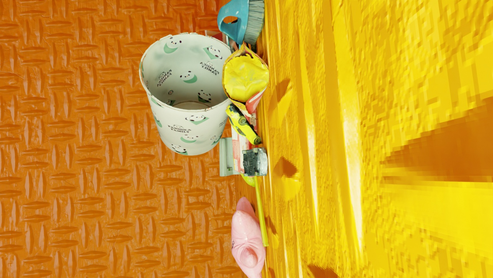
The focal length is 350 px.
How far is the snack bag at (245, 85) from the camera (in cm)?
62.9
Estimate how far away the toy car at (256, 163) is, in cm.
67.6
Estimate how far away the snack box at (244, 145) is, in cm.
80.5
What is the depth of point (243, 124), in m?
0.663
